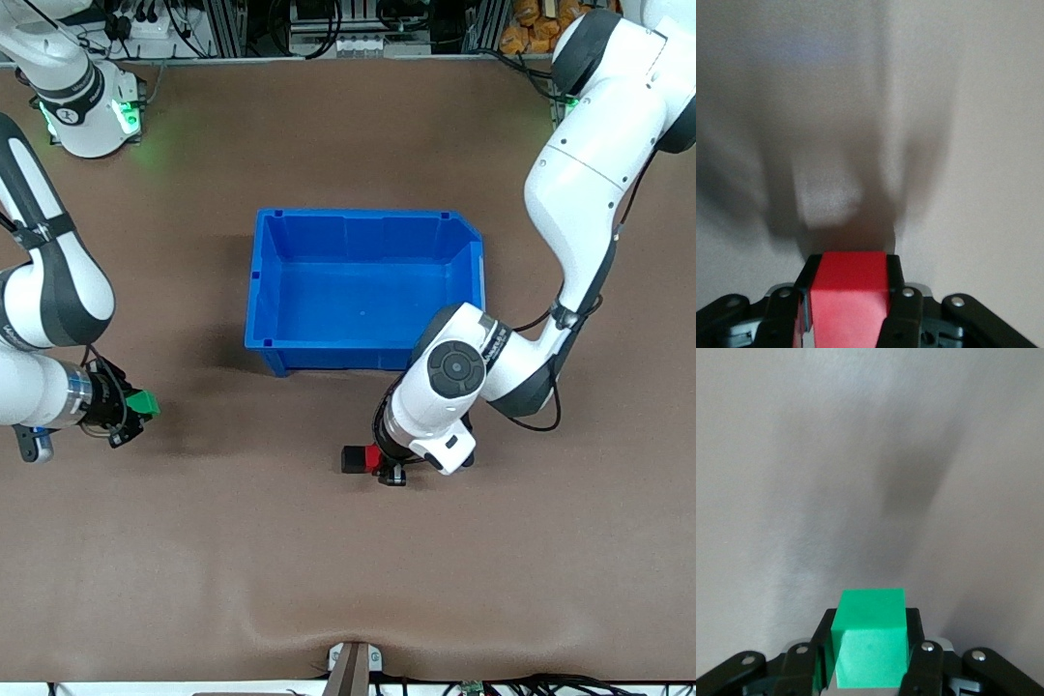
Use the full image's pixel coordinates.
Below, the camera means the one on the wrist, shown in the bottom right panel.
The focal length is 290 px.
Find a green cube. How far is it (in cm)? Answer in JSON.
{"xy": [871, 651], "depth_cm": 13.1}
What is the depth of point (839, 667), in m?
0.133
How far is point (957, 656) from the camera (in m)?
0.117
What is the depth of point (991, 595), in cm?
27.7
